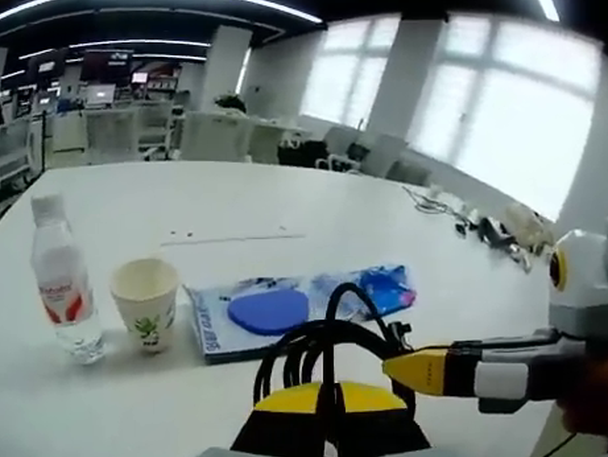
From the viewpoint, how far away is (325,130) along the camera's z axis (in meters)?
3.92

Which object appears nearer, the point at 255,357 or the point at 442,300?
the point at 255,357

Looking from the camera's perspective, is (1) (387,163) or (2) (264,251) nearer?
(2) (264,251)

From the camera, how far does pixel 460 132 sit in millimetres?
2215

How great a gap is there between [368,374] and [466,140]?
255.6 cm

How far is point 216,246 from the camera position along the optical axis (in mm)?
479

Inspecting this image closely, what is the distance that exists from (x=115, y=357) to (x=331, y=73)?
177.12 inches

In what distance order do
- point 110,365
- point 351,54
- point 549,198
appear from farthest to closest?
point 351,54
point 549,198
point 110,365

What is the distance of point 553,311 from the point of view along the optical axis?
12.9cm

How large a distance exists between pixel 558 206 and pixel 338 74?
3.41m

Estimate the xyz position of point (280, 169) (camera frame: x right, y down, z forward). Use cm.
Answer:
(-9.5, -23.4, 109.4)

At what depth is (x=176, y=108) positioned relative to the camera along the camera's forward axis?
107.34 inches

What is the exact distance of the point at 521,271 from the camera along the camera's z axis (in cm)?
79.2

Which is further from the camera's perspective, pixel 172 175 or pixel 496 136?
pixel 496 136

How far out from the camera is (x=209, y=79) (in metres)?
5.00

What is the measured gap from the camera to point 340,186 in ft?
3.53

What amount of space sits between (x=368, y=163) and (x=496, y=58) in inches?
66.19

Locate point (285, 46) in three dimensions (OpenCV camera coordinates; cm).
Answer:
(-44.1, -383.6, 497.1)

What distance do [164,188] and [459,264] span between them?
0.82m

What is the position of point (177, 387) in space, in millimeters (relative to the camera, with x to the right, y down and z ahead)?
(-128, 151, 221)

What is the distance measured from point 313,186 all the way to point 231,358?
768 millimetres

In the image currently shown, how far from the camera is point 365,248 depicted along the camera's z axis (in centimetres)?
61.2

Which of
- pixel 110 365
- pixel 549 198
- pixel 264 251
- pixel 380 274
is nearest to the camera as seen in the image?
pixel 110 365
